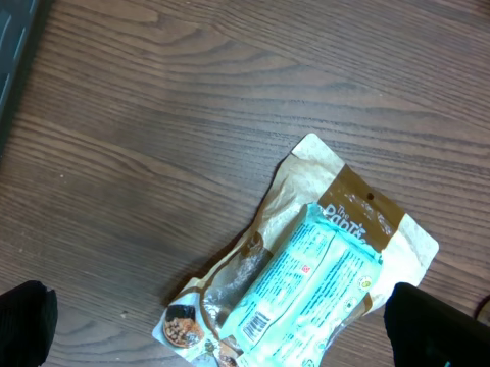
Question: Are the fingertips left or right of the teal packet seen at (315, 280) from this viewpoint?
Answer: Left.

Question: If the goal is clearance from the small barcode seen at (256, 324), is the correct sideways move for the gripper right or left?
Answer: Left.

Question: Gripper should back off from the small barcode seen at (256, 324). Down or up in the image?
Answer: Up.

